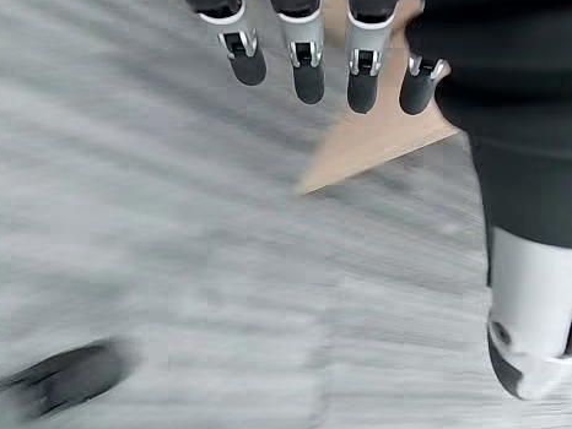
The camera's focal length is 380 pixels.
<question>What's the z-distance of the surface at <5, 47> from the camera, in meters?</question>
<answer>0.551 meters, roughly.</answer>
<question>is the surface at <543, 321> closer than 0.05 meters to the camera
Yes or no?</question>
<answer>no</answer>
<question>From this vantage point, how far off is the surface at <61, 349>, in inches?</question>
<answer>About 20.9 inches.</answer>
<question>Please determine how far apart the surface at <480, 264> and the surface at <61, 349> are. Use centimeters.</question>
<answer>91.4 centimeters or so.</answer>
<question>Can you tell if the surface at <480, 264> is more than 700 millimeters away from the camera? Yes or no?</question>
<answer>yes</answer>
